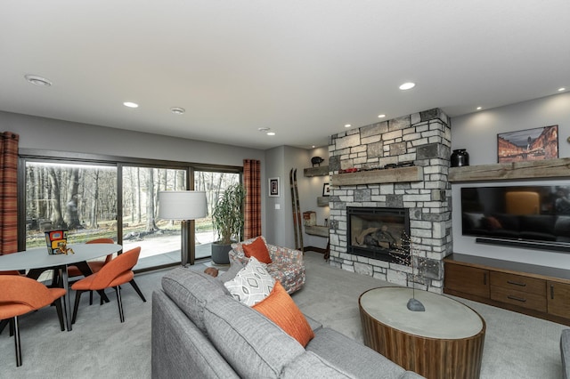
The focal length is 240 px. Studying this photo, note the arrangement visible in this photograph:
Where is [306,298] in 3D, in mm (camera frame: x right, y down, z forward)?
(277, 1384, 3104)

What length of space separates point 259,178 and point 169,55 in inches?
149

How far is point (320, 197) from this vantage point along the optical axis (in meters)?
5.52

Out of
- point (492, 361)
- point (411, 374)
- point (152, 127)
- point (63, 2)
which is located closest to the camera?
point (411, 374)

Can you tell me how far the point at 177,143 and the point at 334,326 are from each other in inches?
157

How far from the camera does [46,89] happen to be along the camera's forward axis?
2.50m

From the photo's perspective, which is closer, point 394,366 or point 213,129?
point 394,366

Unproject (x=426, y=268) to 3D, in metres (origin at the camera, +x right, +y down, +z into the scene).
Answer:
(1.93, 1.08, 3.34)

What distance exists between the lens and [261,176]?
5.73 metres

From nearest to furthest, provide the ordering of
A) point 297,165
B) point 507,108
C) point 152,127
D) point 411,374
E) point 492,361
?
point 411,374, point 492,361, point 507,108, point 152,127, point 297,165

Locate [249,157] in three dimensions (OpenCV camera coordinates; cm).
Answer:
(-80, -74, 558)

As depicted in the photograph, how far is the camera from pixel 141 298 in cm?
315

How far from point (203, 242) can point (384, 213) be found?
3537 millimetres

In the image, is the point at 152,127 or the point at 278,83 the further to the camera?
the point at 152,127

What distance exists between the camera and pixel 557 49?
1.92 m

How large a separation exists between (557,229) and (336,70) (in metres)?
3.03

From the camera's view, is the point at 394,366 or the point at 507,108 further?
the point at 507,108

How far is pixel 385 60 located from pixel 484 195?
7.86 feet

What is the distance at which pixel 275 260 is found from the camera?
3.60 meters

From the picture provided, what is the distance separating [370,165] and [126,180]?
407cm

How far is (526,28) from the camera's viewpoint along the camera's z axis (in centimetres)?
168

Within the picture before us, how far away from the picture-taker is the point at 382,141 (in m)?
3.82

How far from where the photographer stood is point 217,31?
5.46ft
